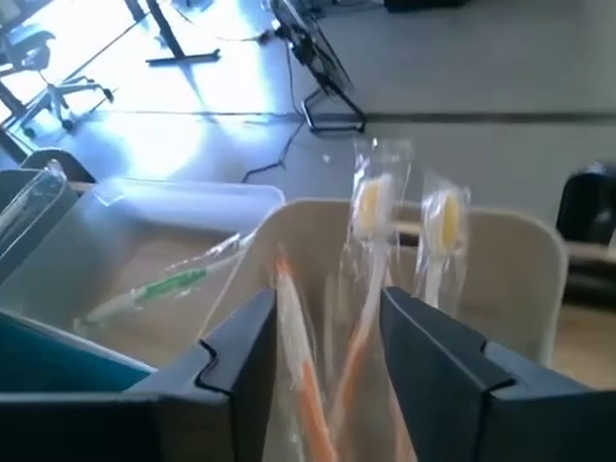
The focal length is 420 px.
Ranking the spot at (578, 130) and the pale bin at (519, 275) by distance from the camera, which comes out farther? I think the spot at (578, 130).
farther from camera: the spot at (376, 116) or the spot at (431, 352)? My answer is the spot at (376, 116).
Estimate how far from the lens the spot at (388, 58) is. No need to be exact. Roughly 2.2 m.
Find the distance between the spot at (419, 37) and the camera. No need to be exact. About 2.2 m.
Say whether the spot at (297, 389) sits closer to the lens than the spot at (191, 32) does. yes
